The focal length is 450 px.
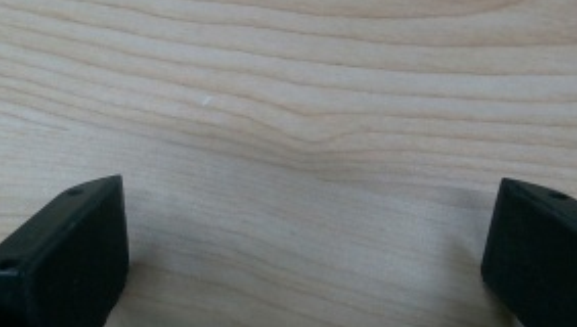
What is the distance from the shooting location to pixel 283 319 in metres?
0.10

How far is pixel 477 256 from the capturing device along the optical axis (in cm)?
10.7

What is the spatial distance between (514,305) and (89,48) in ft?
0.42

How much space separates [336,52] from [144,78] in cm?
5.7

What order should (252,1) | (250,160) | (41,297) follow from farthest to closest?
1. (252,1)
2. (250,160)
3. (41,297)

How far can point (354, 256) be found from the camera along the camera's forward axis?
0.343 ft

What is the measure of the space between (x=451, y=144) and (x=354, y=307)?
2.03 inches

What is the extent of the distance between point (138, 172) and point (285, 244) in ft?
0.14

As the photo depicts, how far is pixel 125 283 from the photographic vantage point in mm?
99

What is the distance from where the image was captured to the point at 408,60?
13.5 centimetres

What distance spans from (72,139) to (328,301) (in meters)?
0.08

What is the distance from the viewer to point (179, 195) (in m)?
0.11

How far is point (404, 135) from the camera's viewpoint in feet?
0.40

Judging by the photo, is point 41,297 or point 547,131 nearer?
point 41,297

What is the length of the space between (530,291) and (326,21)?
0.10 m

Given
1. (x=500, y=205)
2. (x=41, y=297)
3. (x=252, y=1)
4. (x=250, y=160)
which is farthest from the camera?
(x=252, y=1)

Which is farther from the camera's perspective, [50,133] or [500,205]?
[50,133]

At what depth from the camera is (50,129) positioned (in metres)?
0.12

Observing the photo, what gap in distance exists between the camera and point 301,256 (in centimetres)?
10.4

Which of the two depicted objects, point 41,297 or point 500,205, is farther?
point 500,205

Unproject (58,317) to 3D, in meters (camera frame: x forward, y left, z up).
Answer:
(0.064, 0.035, -0.023)

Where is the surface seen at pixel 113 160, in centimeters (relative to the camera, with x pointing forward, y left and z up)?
(11.3, 4.6, 0.1)

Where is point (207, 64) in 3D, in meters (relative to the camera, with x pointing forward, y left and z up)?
(0.130, 0.024, 0.029)
